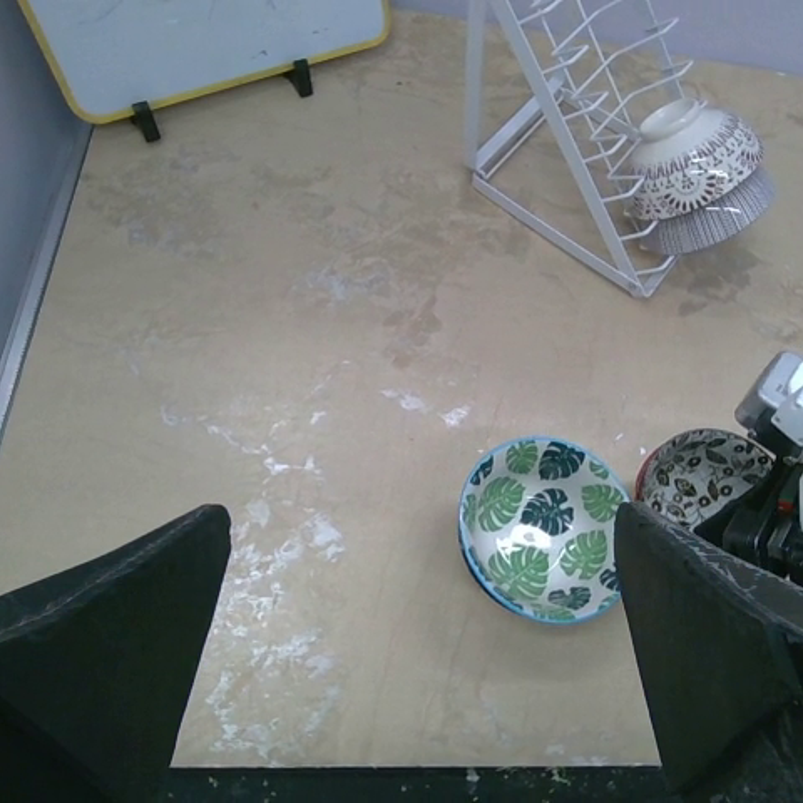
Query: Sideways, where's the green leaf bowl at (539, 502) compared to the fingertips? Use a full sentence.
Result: Compared with the fingertips, the green leaf bowl at (539, 502) sits off to the side by 6.9 cm right.
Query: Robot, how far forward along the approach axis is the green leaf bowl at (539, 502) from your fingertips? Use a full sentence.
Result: The green leaf bowl at (539, 502) lies ahead of the gripper tips, along the gripper axis, by 18.6 cm.
